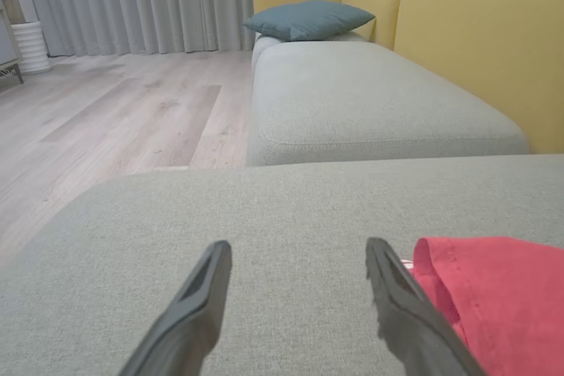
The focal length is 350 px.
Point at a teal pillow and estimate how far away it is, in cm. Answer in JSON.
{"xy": [311, 20], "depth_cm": 155.1}
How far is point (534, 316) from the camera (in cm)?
19.9
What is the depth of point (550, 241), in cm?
31.0
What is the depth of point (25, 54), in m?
2.58
